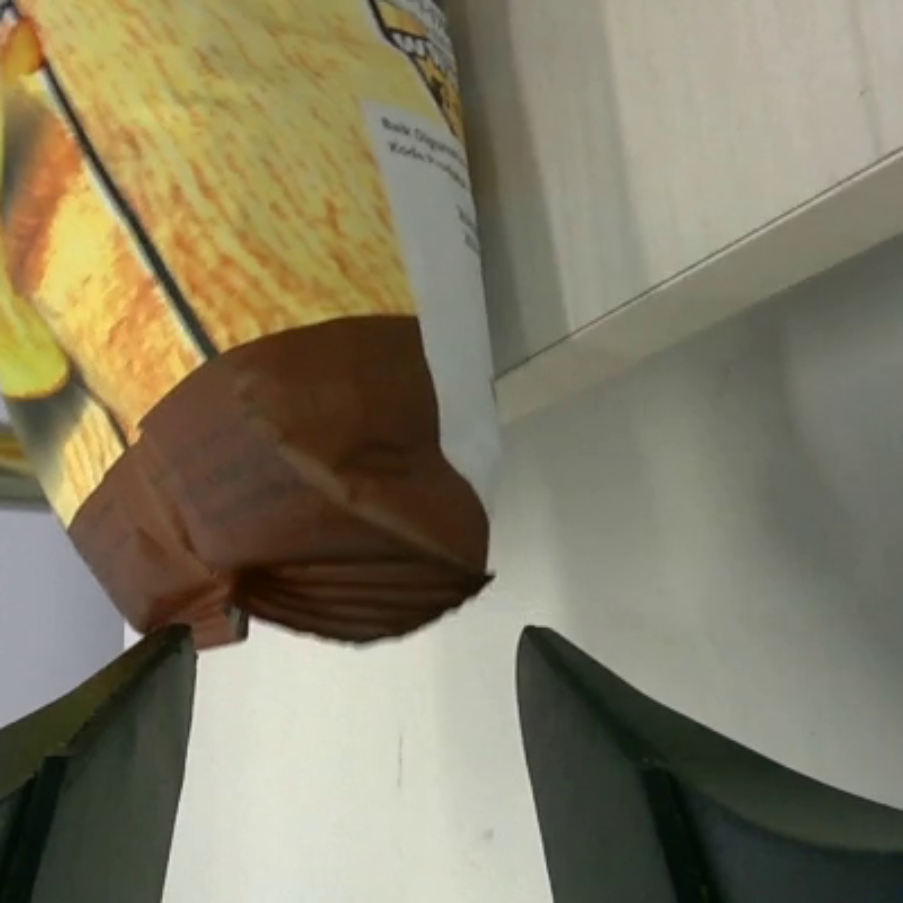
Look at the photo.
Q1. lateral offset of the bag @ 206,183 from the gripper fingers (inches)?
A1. left: 0.7 inches

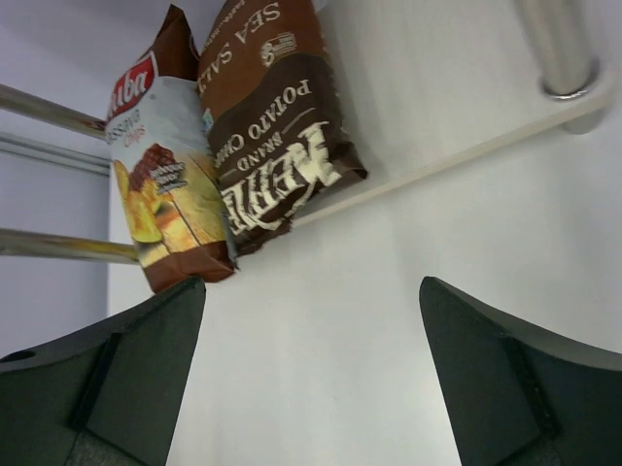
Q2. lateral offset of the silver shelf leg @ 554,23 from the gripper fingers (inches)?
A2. right: 4.3 inches

